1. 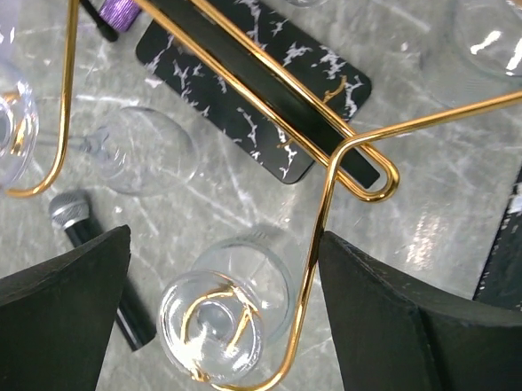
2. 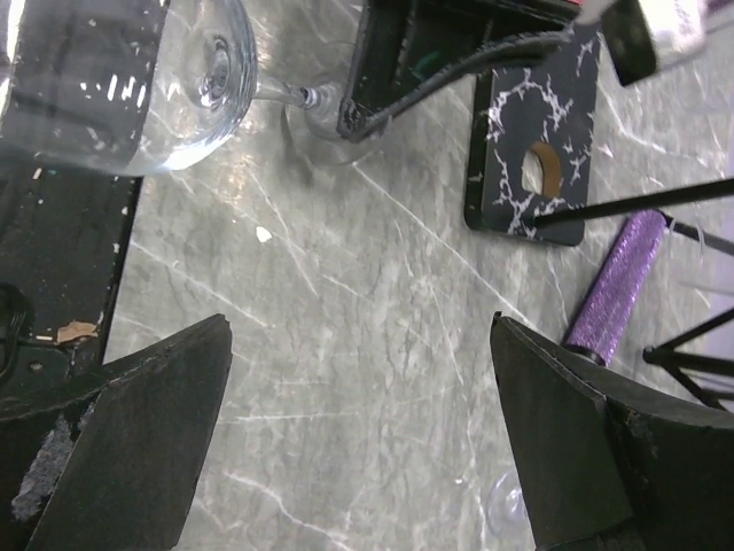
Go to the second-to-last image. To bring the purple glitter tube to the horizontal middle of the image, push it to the right.
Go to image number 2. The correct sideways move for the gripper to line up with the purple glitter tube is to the right.
